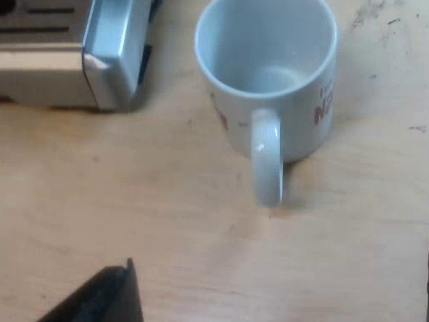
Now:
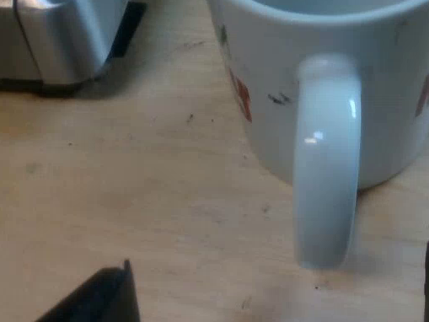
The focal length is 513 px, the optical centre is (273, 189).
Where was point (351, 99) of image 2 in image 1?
[275, 128]
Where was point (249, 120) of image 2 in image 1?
[227, 129]
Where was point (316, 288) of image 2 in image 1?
[269, 217]
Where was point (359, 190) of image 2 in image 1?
[291, 162]
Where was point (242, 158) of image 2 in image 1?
[223, 147]
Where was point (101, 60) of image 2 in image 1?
[132, 92]
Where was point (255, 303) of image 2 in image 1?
[237, 228]
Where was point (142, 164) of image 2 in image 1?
[163, 153]
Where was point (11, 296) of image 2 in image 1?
[98, 234]
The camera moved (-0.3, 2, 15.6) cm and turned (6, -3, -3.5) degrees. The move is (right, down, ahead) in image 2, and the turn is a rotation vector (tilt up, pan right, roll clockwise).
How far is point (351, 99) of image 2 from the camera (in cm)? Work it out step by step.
Match in image 1: (275, 128)
Lens distortion: small
Without the rotation = (275, 128) rotated by (-6, 3, 3.5) degrees = (304, 183)
Disparity in y = 183 - 99 = 84 px
Pixels from centre = 183 - 189 = -6 px
Depth = (focal length * move down - pixels from centre * move ahead) / disparity = (513 * 2 - (-6) * 15.6) / 84 = (1026 - (-93.6)) / 84 = 1119.6 / 84 = 13.3 cm
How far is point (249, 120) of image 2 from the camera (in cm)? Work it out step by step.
Match in image 1: (227, 129)
Lens distortion: small
Without the rotation = (227, 129) rotated by (-6, 3, 3.5) degrees = (256, 181)
Disparity in y = 181 - 120 = 61 px
Pixels from centre = 181 - 189 = -8 px
Depth = (focal length * move down - pixels from centre * move ahead) / disparity = (513 * 2 - (-8) * 15.6) / 61 = (1026 - (-124.8)) / 61 = 1150.8 / 61 = 18.9 cm
